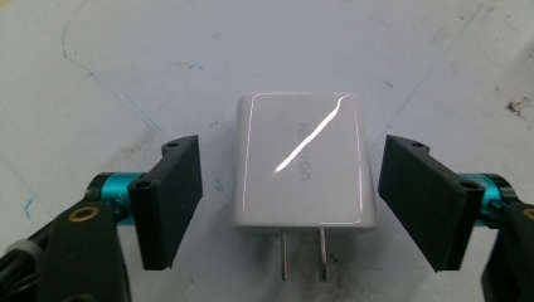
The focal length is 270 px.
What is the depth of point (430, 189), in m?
0.072
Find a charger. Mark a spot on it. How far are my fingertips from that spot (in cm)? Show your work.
Where the fingertips would meet: at (290, 169), depth ≈ 11.4 cm
Charger: at (302, 190), depth ≈ 8.5 cm
Ahead = object depth - fingertip depth = 8.5 - 11.4 = -2.9 cm
Right of the fingertips ≈ 0.1 cm
Down from the fingertips ≈ 0.5 cm
Straight-line distance = √(ahead² + right² + down²) = √((-2.9)² + 0.1² + 0.5²) = 2.9 cm
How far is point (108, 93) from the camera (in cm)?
13.3
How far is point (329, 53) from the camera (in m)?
0.140
